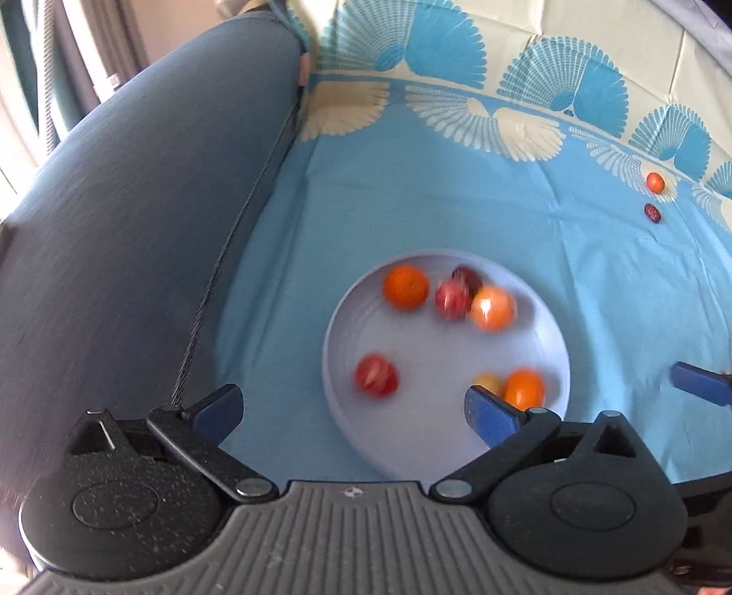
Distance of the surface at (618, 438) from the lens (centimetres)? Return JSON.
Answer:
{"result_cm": 7.0}
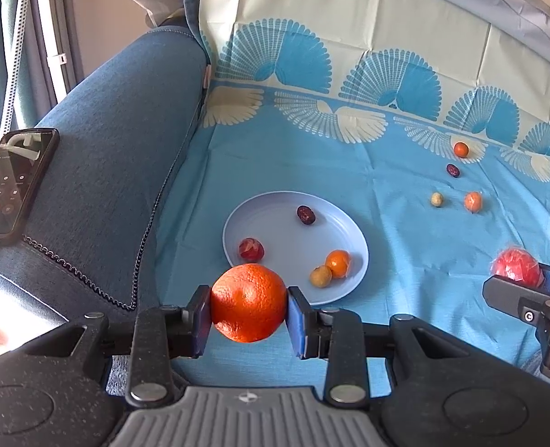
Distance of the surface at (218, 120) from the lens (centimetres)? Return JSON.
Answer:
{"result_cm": 68.9}
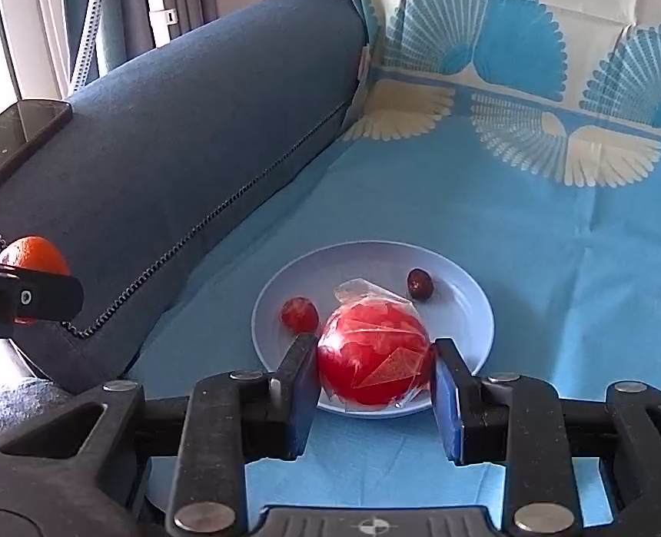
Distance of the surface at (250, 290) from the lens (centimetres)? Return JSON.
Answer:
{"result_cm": 52.0}
